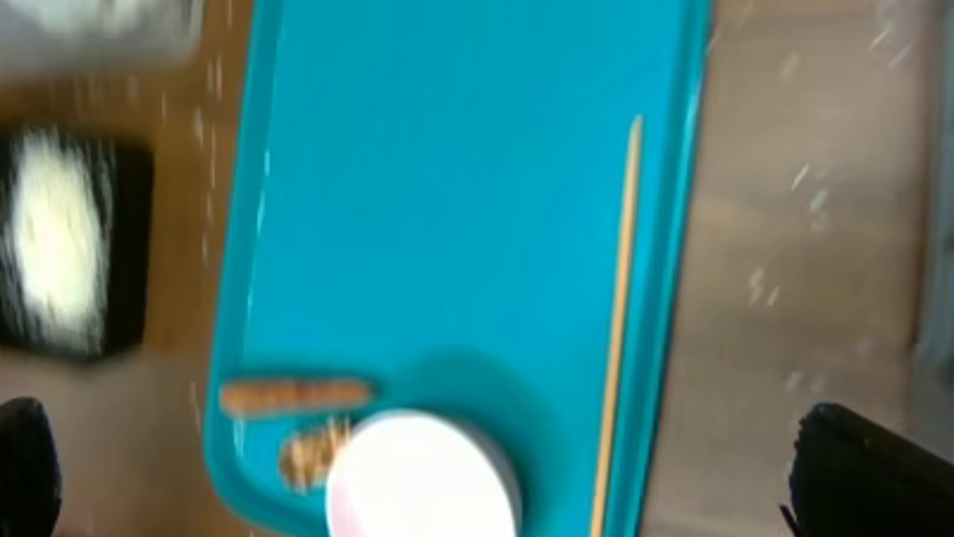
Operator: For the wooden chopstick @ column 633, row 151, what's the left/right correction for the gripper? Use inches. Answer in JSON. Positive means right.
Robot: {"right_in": 4.5}
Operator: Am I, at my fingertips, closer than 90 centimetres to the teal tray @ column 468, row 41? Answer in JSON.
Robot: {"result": true}
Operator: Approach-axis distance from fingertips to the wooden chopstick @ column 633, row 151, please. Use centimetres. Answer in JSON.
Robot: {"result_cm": 32.2}
